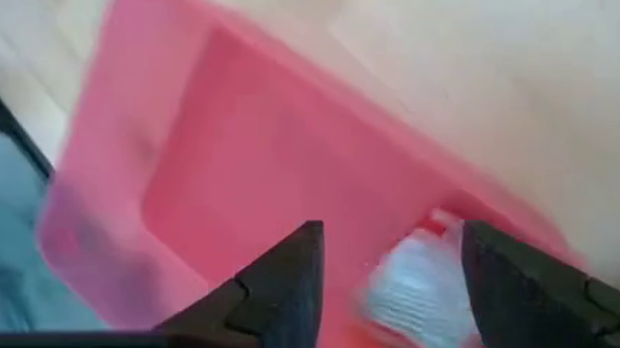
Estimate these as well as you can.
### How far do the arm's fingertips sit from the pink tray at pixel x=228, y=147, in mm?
about 208 mm

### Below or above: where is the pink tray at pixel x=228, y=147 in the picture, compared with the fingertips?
above

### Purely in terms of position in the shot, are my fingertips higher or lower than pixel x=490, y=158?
lower

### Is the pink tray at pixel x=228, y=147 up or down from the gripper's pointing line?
down

